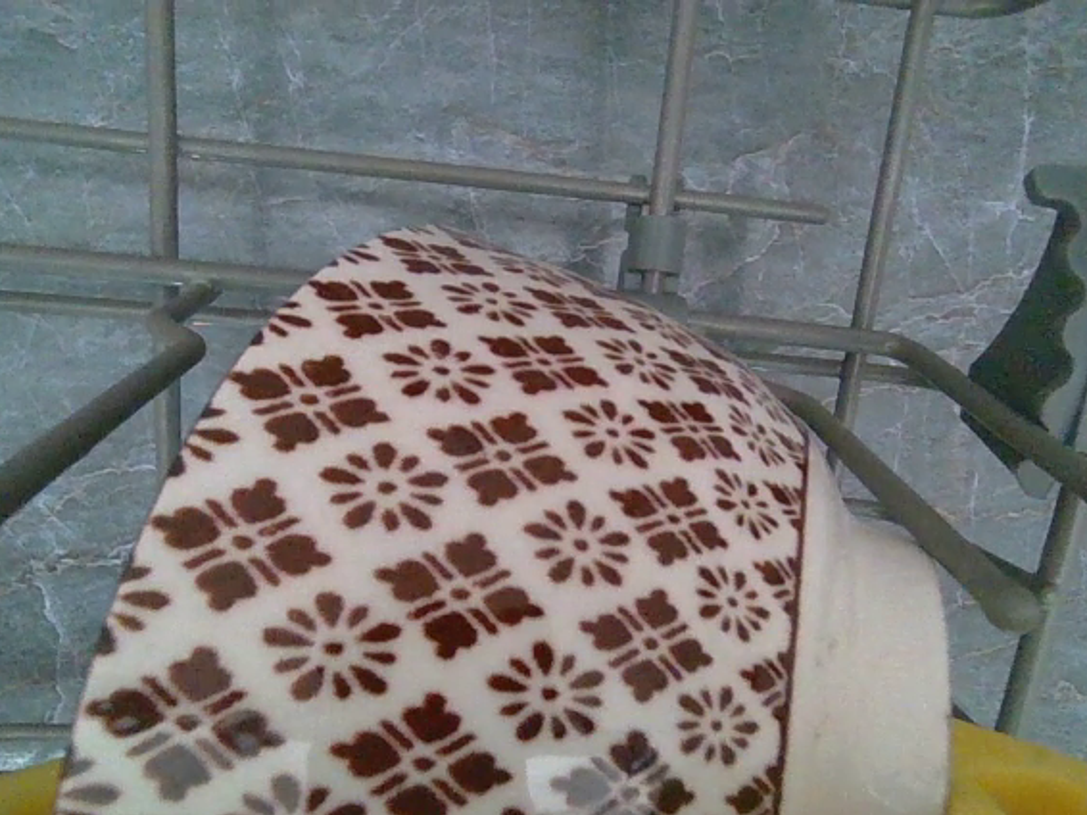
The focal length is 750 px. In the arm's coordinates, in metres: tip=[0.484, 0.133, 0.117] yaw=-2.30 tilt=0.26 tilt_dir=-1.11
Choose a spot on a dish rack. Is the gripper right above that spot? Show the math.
Dish rack: pixel (1041, 431)
Where the gripper would land: (502, 515)
Offset right in the picture ≈ 0.076 m
Offset up in the picture ≈ 0.034 m
Picture right, in the arm's axes = (cos(yaw), sin(yaw)) = (cos(-2.30), sin(-2.30)) = (-0.666, -0.746)
Picture up, in the arm's axes = (-sin(yaw), cos(yaw)) = (0.746, -0.666)
Move = offset right × picture right + offset up × picture up = 0.076 × (-0.666, -0.746) + 0.034 × (0.746, -0.666) = (-0.025, -0.079) m
Target = tip + move = (0.484, 0.133) + (-0.025, -0.079) = (0.459, 0.054) m
Distance to move = √((-0.025)² + (-0.079)²) = 0.083 m
Lined up (within 0.02 m)? 0.083 ≥ 0.02, so no
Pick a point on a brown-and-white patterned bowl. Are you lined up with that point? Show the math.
Brown-and-white patterned bowl: pixel (507, 619)
Where the gripper would land: (502, 515)
Offset right in the picture ≈ -0.005 m
Offset up in the picture ≈ 0.029 m, ignoring height (the point only appears below the landing spot because of the viewpoint)
Picture right, in the arm's axes = (cos(yaw), sin(yaw)) = (cos(-2.30), sin(-2.30)) = (-0.666, -0.746)
Picture up, in the arm's axes = (-sin(yaw), cos(yaw)) = (0.746, -0.666)
Move = offset right × picture right + offset up × picture up = -0.005 × (-0.666, -0.746) + 0.029 × (0.746, -0.666) = (0.025, -0.016) m
Target = tip + move = (0.484, 0.133) + (0.025, -0.016) = (0.509, 0.117) m
Distance to move = √(0.025² + (-0.016)²) = 0.030 m
Lined up (within 0.02 m)? 0.030 ≥ 0.02, so no
